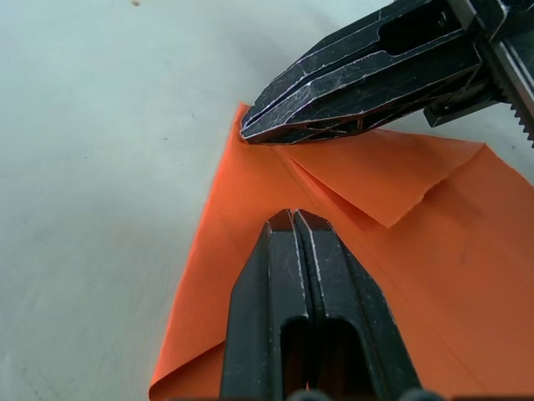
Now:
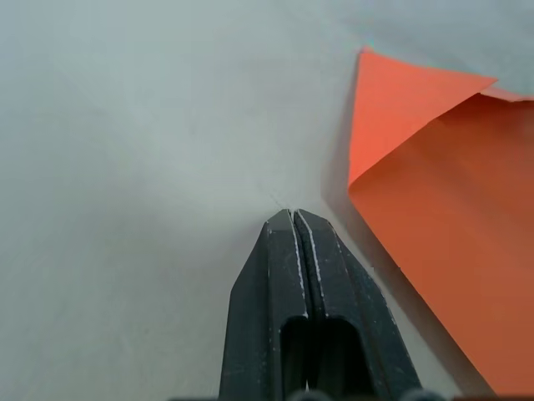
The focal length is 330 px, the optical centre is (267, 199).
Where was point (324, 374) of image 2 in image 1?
on the gripper
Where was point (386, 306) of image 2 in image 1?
on the gripper
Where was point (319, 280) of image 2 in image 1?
on the gripper
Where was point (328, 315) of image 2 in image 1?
on the gripper
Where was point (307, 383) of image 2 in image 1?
on the gripper
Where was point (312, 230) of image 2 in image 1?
on the gripper
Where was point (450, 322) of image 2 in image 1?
out of view
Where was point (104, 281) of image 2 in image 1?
out of view
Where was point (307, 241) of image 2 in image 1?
on the gripper
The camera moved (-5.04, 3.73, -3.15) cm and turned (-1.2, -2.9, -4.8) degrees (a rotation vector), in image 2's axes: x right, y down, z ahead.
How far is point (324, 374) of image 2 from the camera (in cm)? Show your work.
In image 1: it moves with the camera, so can't triangulate
Depth ~ 6.2 cm
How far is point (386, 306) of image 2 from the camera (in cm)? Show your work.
In image 1: it moves with the camera, so can't triangulate
Depth ~ 6.4 cm
